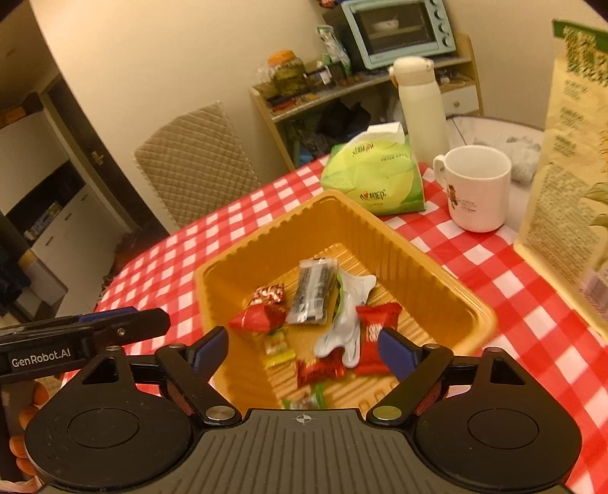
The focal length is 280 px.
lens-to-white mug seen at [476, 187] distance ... 253 millimeters
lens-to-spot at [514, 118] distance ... 787 millimeters
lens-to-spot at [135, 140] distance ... 1092 millimeters
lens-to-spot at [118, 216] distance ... 2697 millimeters
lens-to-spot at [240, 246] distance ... 356 millimeters
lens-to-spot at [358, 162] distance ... 355 millimeters
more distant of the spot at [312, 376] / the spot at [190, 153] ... The spot at [190, 153]
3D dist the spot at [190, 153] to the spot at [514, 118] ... 1334 millimeters
